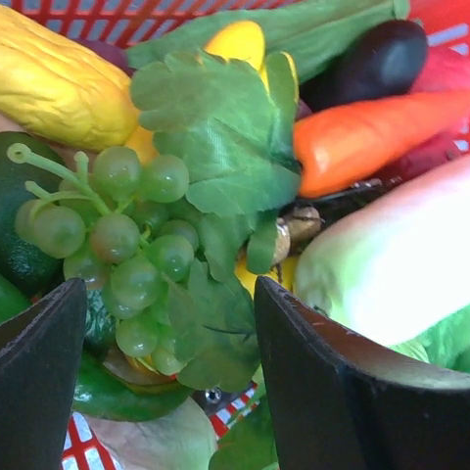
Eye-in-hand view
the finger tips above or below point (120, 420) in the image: above
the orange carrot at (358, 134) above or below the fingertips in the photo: above
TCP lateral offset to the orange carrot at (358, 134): 0.097 m to the right
